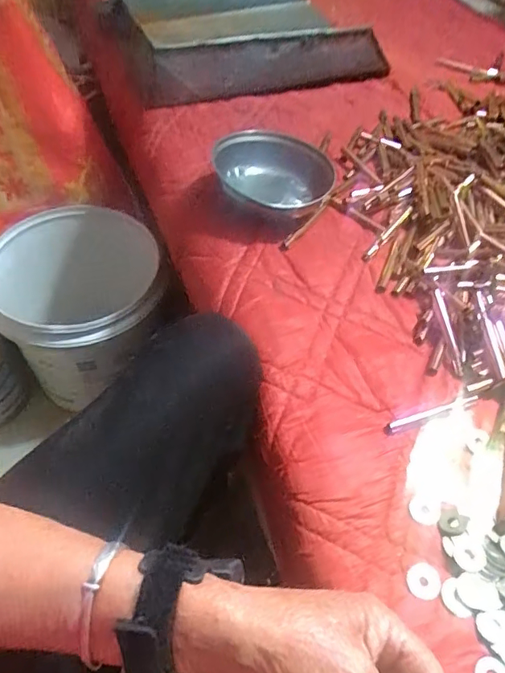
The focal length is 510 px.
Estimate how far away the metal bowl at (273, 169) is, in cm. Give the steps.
Edge pixels: (212, 150), (328, 195)
True span ≈ 14.6 cm
Span in the image = √((328 - 212)² + (195 - 150)²) = 124 px
Distance from the camera = focal length × true span / span in the image = 510 × 14.6 / 124 = 60.0 cm
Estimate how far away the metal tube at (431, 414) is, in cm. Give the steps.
Edge pixels: (384, 430), (478, 398)
True span ≈ 8.8 cm
Span in the image = √((478 - 384)² + (430 - 398)²) = 99 px
Distance from the camera = focal length × true span / span in the image = 510 × 8.8 / 99 = 45.3 cm
